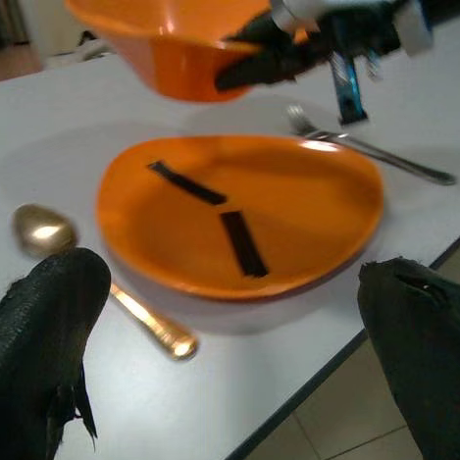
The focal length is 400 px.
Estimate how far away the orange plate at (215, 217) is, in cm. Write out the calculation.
Actual span: about 20.5 cm
Opposite edges: (98, 217), (380, 217)
Apparent span = 380 - 98 = 282 px
Distance = focal length * actual span / apparent span = 400 * 20.5 / 282 = 29.1 cm
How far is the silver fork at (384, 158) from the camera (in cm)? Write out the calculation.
Actual span: about 16.6 cm
Opposite edges: (287, 115), (443, 185)
Apparent span = sqrt((443 - 287)^2 + (185 - 115)^2) = 171 px
Distance = focal length * actual span / apparent span = 400 * 16.6 / 171 = 38.8 cm
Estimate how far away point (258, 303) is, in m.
0.24
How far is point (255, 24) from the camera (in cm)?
24.5
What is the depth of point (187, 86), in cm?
29.0
